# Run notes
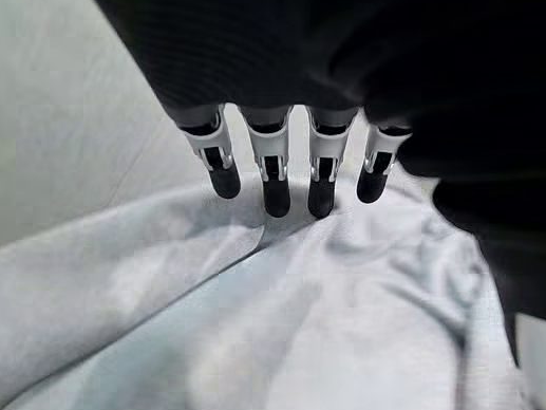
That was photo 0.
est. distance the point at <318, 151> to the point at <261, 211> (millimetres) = 67
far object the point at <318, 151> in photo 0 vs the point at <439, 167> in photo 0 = point at <318, 151> in photo 0
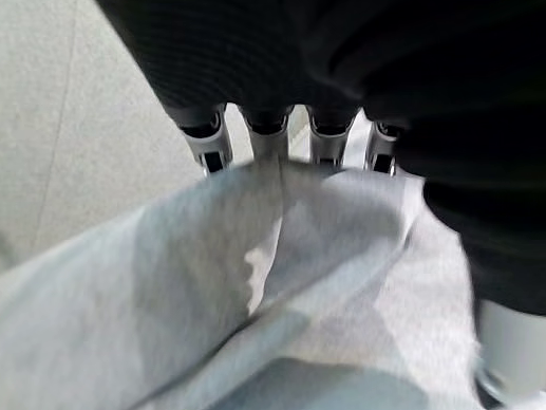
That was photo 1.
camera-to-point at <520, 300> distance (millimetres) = 67
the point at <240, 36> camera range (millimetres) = 64
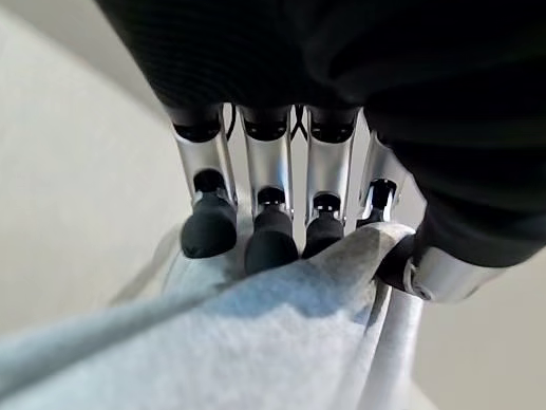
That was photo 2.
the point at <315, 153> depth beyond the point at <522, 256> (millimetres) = 67
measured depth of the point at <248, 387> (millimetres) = 120
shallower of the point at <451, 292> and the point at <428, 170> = point at <428, 170>
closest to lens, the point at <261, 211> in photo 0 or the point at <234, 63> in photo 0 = point at <234, 63> in photo 0
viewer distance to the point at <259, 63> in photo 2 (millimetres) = 72
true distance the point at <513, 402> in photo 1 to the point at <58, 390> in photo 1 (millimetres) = 146
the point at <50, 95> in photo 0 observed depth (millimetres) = 235
